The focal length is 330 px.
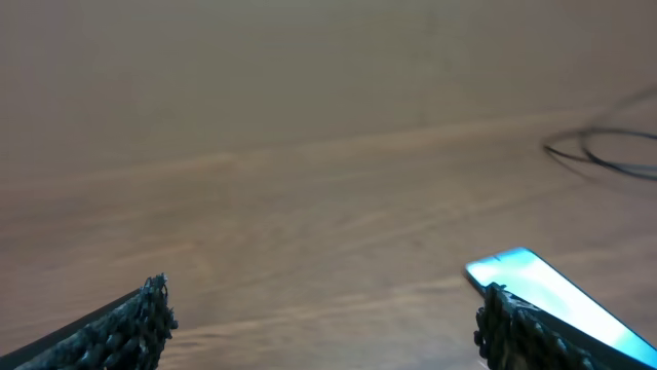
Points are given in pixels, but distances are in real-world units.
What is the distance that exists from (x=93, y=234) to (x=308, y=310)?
30.6cm

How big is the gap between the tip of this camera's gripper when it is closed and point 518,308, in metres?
0.050

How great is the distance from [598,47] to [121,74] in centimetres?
87.0

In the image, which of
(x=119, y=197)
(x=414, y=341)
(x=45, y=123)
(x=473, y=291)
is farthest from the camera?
(x=45, y=123)

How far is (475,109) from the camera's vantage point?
659mm

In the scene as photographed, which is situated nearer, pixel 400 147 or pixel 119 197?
pixel 119 197

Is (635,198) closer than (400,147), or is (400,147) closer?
(635,198)

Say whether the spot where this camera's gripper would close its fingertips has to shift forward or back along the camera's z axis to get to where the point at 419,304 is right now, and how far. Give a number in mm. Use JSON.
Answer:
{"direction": "forward", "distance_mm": 197}

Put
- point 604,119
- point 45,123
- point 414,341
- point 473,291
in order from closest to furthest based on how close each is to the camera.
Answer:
1. point 414,341
2. point 473,291
3. point 45,123
4. point 604,119

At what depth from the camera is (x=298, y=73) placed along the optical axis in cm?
56.8

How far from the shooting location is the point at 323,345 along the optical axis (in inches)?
10.43

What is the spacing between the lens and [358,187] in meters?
0.469

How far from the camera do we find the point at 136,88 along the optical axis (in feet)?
1.752

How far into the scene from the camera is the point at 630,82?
0.697 m

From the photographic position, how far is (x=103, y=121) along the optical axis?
1.798 feet

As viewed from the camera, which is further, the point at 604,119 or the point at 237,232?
the point at 604,119

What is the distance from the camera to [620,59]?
2.186 ft

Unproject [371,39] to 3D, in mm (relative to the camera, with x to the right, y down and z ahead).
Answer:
(71, -248, 564)

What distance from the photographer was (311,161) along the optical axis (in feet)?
1.807

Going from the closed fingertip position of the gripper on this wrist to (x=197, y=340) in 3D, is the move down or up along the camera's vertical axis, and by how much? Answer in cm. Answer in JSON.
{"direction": "down", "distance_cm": 9.5}

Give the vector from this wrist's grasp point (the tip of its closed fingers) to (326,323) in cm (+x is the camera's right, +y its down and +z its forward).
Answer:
(-0.1, 8.3, 18.7)

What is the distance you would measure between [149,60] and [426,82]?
473mm

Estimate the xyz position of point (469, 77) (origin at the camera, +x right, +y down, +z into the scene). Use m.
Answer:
(0.265, -0.204, 0.627)

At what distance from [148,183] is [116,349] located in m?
0.506

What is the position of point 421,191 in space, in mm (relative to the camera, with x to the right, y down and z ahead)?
(124, 8, 450)

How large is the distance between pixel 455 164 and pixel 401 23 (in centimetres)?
25.8

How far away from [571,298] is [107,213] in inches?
21.32
